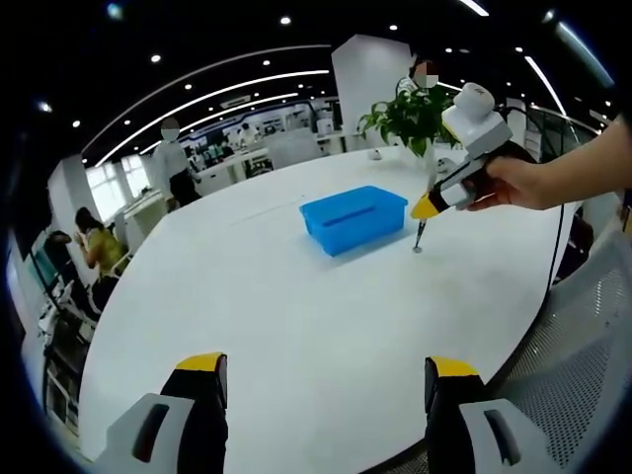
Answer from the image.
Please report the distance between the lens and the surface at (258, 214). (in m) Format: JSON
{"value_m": 0.541}
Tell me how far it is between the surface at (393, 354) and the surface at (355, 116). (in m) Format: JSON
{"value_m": 3.550}
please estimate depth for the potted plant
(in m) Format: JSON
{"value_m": 0.504}
